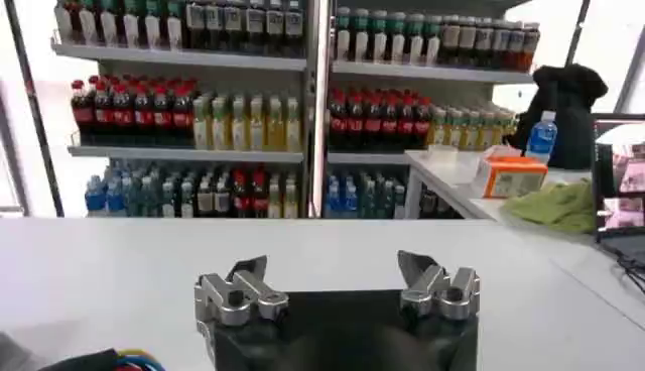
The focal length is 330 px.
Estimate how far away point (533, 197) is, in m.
0.716
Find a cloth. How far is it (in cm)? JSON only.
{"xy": [558, 207], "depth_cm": 68.7}
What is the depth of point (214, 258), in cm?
50.4
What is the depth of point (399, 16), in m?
1.273
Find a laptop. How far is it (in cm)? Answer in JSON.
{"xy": [619, 129], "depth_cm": 64.5}
